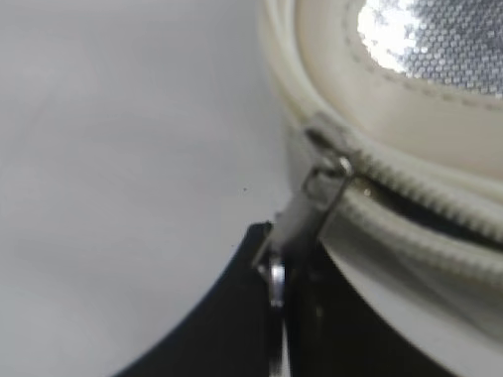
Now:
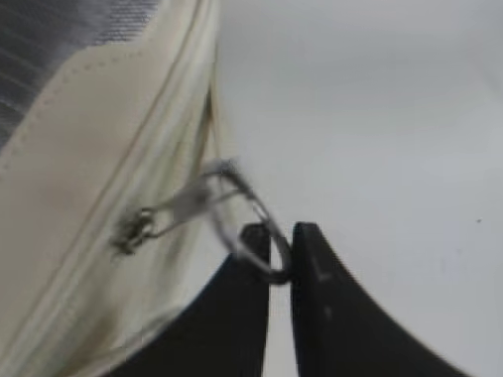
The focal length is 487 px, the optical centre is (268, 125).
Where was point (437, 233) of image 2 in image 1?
out of view
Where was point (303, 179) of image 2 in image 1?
out of view
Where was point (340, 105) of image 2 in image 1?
out of view
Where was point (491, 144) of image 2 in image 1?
out of view
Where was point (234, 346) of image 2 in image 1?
on the gripper
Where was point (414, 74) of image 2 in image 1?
out of view
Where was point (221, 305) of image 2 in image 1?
on the gripper
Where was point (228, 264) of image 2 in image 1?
on the gripper
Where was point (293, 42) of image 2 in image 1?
out of view
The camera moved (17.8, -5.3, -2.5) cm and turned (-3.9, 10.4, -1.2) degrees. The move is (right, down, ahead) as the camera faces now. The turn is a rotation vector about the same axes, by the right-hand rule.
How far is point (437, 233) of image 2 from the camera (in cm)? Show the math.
Match in image 1: out of view, so can't triangulate
Depth by eye ~ 23.9 cm
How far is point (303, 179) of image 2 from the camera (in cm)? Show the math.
Match in image 1: out of view, so can't triangulate
Depth by eye ~ 24.9 cm
